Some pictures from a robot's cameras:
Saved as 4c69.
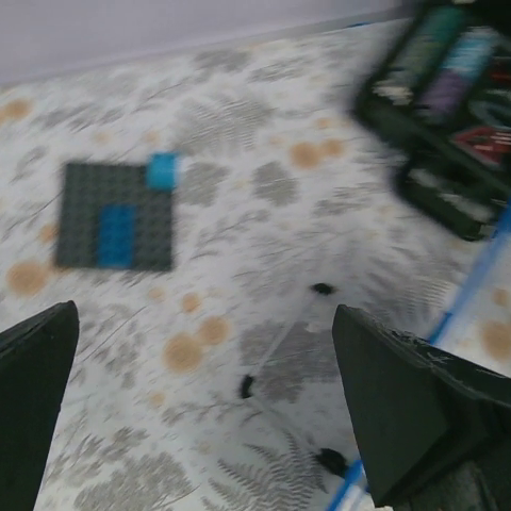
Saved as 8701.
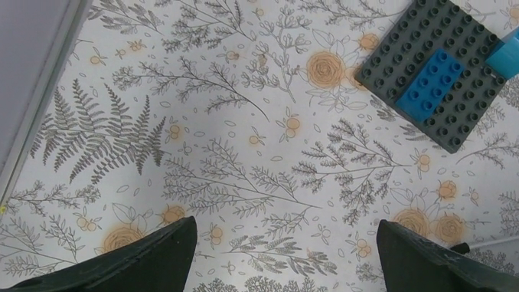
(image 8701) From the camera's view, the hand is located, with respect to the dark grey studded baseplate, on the left.
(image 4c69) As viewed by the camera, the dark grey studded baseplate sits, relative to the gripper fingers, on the left.
